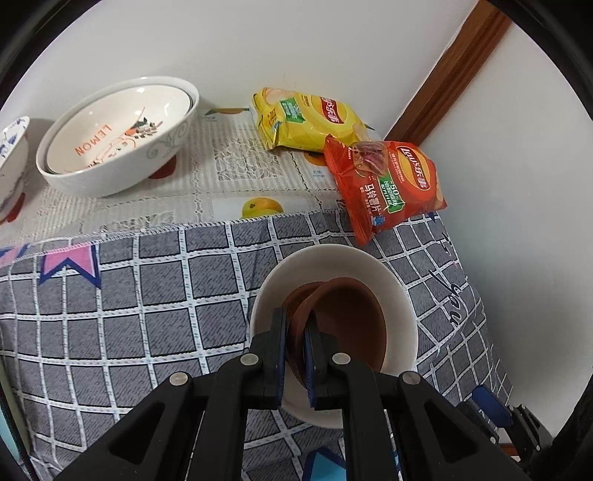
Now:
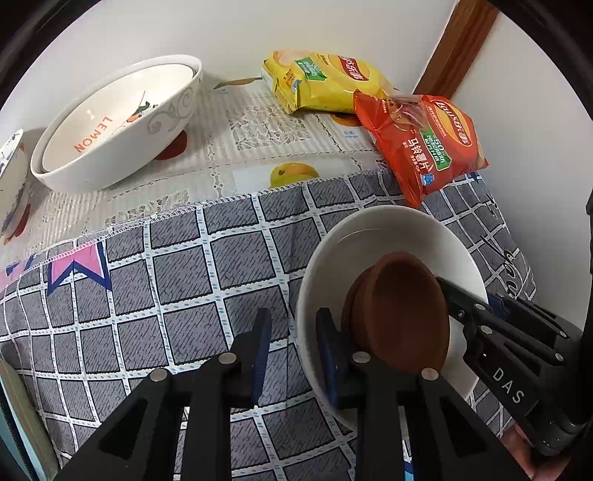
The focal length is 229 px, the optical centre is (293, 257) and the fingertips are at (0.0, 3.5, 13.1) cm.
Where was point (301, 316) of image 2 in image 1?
[252, 327]
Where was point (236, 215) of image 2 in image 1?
[211, 238]
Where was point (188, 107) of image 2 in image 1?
[181, 137]
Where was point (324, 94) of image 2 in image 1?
[300, 135]
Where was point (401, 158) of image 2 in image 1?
[357, 200]
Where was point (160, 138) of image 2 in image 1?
[155, 162]
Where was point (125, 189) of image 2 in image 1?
[118, 201]
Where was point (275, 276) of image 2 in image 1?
[238, 292]
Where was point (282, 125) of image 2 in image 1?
[259, 160]
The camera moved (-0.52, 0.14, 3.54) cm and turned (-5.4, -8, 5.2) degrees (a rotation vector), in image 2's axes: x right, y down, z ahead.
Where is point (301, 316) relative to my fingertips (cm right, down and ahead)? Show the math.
In image 1: (252, 327)
Lens distortion: too large to triangulate
Depth by eye ≈ 8.7 cm
Right of the camera = (x − centre x) × depth / focal length = (301 − 293) × 8.7 / 229 = 0.3 cm
Down from the camera = (y − centre y) × depth / focal length = (316 − 257) × 8.7 / 229 = 2.2 cm
Offset = (right, down, depth) − fingertips = (0.3, 2.2, 8.7) − (0.0, 3.5, 13.1) = (0.3, -1.3, -4.4) cm
Between the fingers? no
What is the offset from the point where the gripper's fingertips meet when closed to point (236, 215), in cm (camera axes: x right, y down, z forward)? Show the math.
In image 1: (211, 238)
Lens distortion: small
Without the rotation = (211, 238) rotated by (5.4, 8, -5.2) degrees = (243, 223)
Disparity in y = 223 − 215 = 8 px, too small to triangulate
Depth by eye ≈ 15.4 cm
Right of the camera ≈ -4.0 cm
Down from the camera ≈ -2.9 cm
Offset = (right, down, depth) − fingertips = (-4.0, -2.9, 15.4) − (0.0, 3.5, 13.1) = (-4.0, -6.4, 2.3) cm
Between the fingers? no
